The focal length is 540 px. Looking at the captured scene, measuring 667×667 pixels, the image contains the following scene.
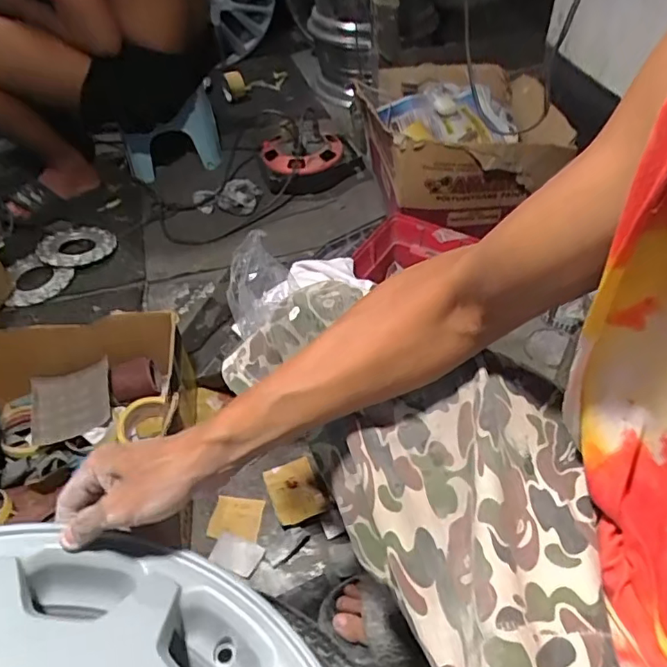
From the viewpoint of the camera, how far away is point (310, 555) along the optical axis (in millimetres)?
750

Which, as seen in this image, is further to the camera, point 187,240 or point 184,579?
point 187,240

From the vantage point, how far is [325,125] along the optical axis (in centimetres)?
143.8

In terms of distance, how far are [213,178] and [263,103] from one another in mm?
489

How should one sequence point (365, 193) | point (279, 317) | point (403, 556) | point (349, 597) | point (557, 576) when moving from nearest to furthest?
point (557, 576), point (403, 556), point (279, 317), point (349, 597), point (365, 193)

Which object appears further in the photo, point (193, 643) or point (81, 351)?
point (81, 351)

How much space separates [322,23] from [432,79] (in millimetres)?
474

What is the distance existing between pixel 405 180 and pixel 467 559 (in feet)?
2.680

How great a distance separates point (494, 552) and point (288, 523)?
466 mm

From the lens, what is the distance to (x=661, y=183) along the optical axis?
23.8 centimetres

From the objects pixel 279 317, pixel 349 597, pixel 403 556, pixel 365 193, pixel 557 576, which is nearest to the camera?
pixel 557 576

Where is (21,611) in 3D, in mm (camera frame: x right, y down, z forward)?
(-206, 184, 358)

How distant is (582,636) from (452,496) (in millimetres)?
123

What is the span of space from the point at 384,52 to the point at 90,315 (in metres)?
0.882

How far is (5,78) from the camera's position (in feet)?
3.948

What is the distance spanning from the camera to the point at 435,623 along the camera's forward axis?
1.224ft

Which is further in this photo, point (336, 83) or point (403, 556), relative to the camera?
point (336, 83)

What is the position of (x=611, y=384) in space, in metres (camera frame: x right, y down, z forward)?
(0.185, 0.034, 0.362)

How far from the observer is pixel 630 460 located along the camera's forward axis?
1.196 ft

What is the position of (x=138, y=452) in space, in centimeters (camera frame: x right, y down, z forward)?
(-14.4, 8.8, 40.0)

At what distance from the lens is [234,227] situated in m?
1.250

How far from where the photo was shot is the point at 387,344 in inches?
15.49

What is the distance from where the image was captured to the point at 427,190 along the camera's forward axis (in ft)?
3.533
